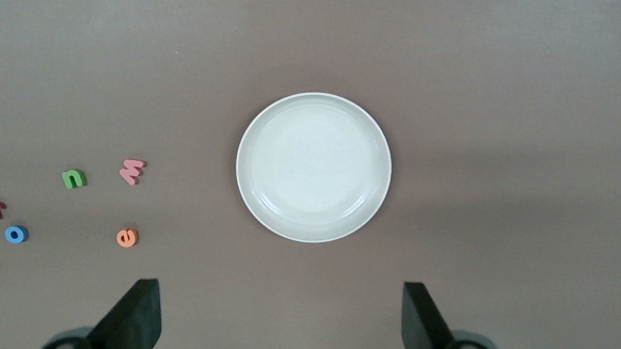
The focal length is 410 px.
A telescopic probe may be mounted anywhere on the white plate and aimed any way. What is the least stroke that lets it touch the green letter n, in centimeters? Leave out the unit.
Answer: 21
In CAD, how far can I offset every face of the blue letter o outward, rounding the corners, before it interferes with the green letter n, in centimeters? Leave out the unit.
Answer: 9
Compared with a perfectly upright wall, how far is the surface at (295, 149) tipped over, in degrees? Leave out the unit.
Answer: 88
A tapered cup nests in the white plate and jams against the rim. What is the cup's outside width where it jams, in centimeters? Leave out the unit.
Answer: 19
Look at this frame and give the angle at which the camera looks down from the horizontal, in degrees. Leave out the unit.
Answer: 75
